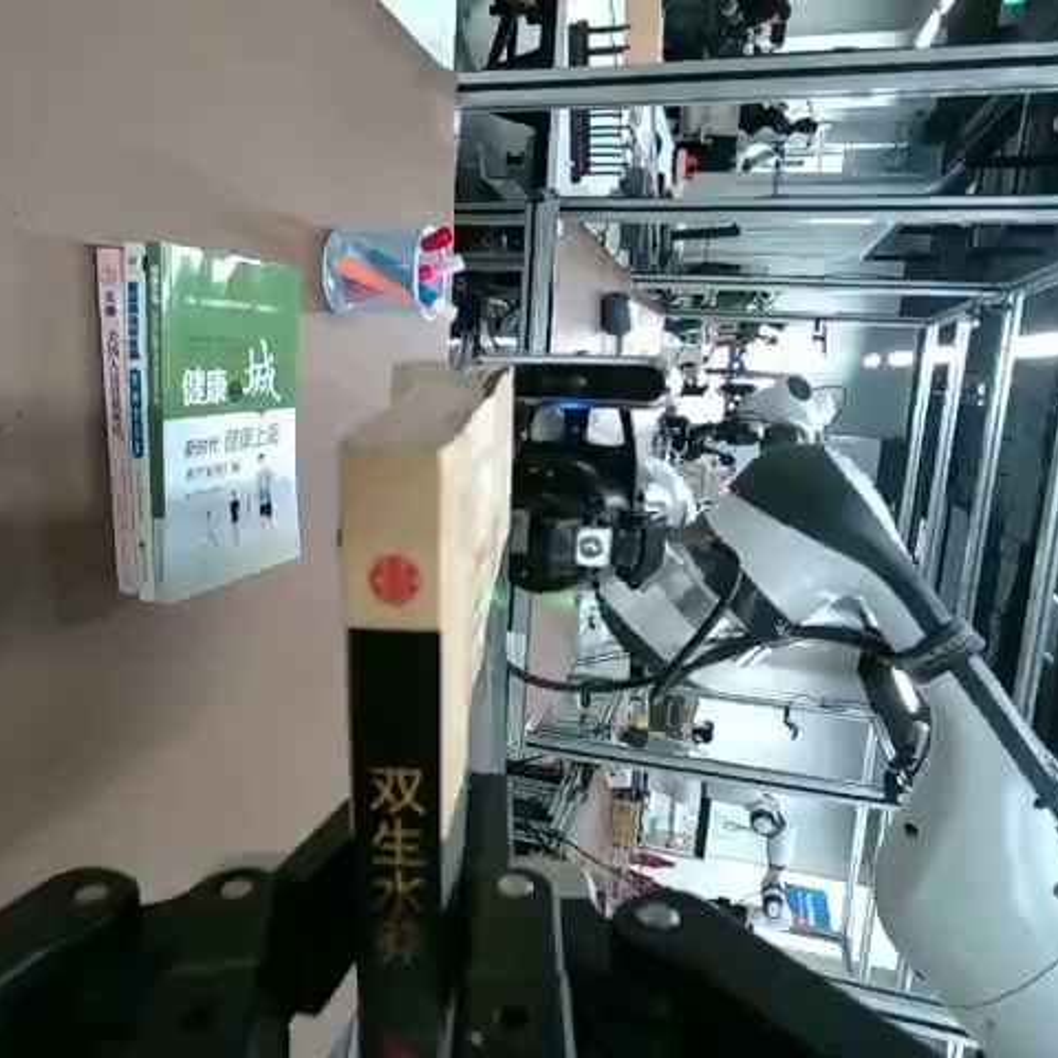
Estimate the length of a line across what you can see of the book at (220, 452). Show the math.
Actual span ≈ 23.9 cm
Edge pixels: (219, 585), (222, 250)
Span in the image = sqrt((222 - 219)^2 + (585 - 250)^2) = 335 px
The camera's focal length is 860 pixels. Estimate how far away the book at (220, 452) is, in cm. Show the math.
Distance from the camera = focal length * actual span / span in the image = 860 * 23.9 / 335 = 61.4 cm
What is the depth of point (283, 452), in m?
0.696
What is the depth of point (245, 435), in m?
0.643
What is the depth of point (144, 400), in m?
0.552
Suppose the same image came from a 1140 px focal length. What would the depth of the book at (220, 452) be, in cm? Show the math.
Distance from the camera = focal length * actual span / span in the image = 1140 * 23.9 / 335 = 81.3 cm
